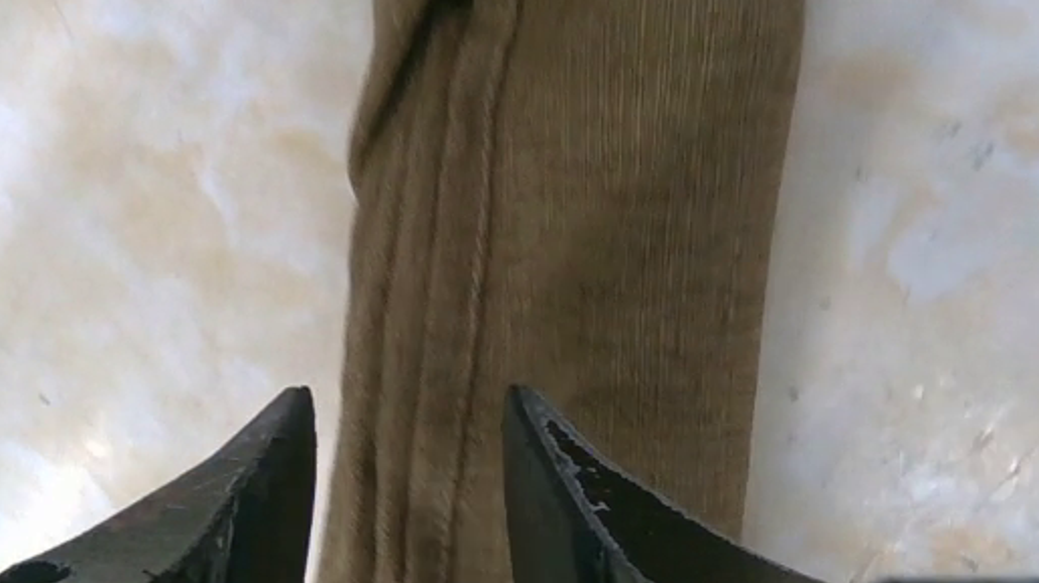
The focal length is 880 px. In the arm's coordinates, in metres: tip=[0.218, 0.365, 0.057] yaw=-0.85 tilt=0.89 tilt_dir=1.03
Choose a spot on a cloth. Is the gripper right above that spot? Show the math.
Cloth: pixel (571, 142)
Going straight down, the gripper lands at: (464, 380)
Gap right in the picture ≈ 0.022 m
Gap up in the picture ≈ 0.047 m
Picture right, in the arm's axes = (cos(yaw), sin(yaw)) = (cos(-0.85), sin(-0.85)) = (0.660, -0.751)
Picture up, in the arm's axes = (-sin(yaw), cos(yaw)) = (0.751, 0.660)
Move = gap right × picture right + gap up × picture up = 0.022 × (0.660, -0.751) + 0.047 × (0.751, 0.660) = (0.050, 0.014) m
Goal = tip + move = (0.218, 0.365) + (0.050, 0.014) = (0.268, 0.379) m
Length of the move = √(0.050² + 0.014²) = 0.052 m
Lined up (within 0.02 m)? 0.052 ≥ 0.02, so no
